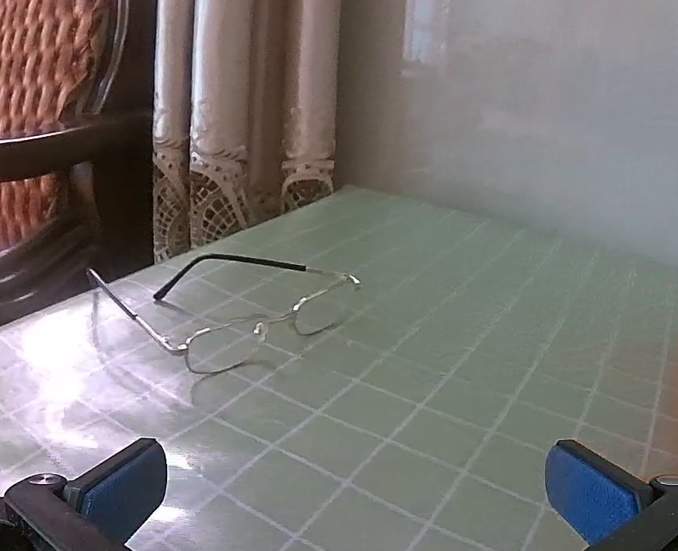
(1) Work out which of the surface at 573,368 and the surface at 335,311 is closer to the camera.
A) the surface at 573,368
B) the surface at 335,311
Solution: A)
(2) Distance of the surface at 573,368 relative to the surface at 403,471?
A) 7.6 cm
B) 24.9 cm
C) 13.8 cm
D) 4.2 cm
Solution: C)
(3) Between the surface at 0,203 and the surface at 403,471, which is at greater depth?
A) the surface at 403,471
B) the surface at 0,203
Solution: B)
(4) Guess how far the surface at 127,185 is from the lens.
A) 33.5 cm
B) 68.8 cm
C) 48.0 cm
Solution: B)
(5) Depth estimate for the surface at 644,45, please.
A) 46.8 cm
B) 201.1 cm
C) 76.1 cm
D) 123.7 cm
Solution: A)
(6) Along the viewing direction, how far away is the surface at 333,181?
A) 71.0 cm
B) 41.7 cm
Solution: A)
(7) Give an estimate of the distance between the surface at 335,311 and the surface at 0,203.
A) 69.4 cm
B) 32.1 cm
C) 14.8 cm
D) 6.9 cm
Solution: A)
